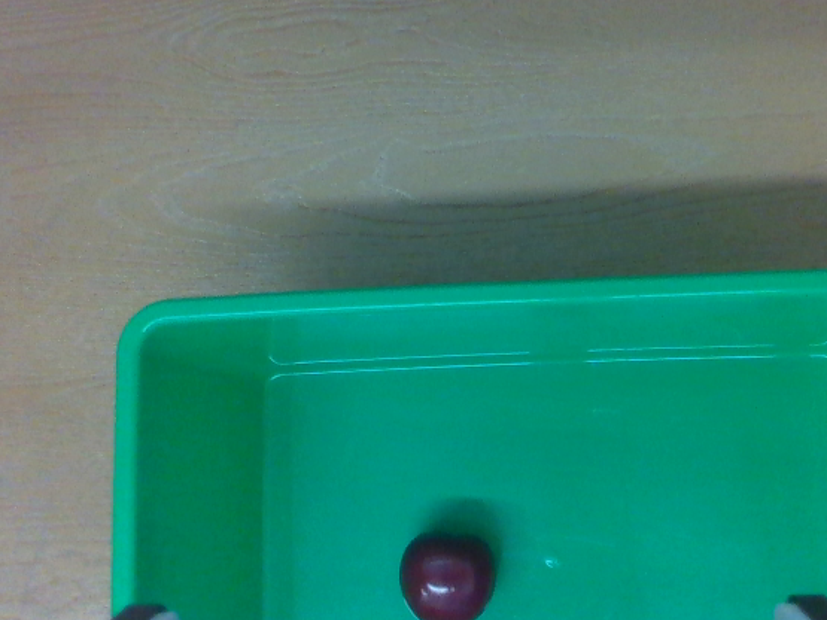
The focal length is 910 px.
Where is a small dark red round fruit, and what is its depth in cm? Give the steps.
Location: (446, 580)
Edge pixels: (400, 582), (493, 582)
Span in pixels = 493 − 400 = 93 px
Actual span ≈ 4.8 cm
Depth = focal length × actual span / span in pixels = 910 × 4.8 / 93 = 47.0 cm
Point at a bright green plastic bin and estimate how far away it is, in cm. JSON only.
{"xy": [194, 356], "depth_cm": 45.4}
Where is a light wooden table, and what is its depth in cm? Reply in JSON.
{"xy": [447, 88], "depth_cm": 54.7}
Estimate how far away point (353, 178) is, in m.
0.55
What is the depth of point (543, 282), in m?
0.40
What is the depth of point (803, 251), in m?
0.52
